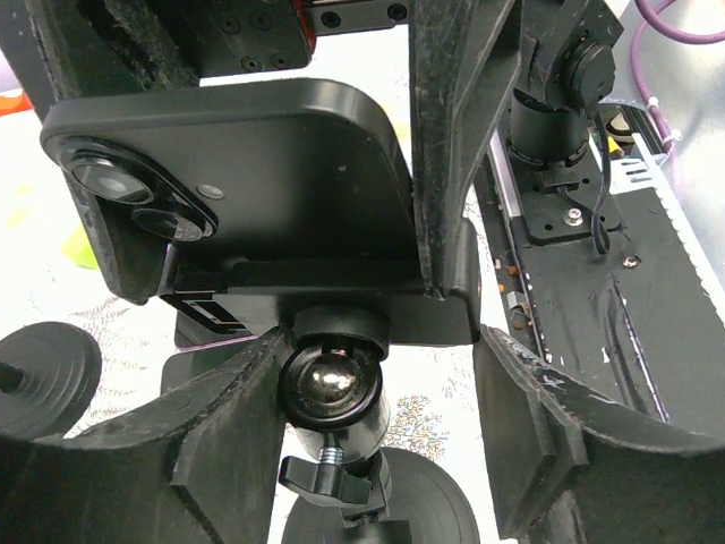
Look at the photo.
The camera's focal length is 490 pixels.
Q1. Work out how far the spot at pixel (91, 103) is from the camera's viewpoint.
A1. Around 9.0 centimeters.

Q2. please estimate depth for the spot at pixel (596, 178)
A2. Maybe 38.7 centimeters.

Q3. What's the camera's distance to the spot at pixel (689, 326)?
A3. The spot at pixel (689, 326) sits about 31.0 centimeters away.

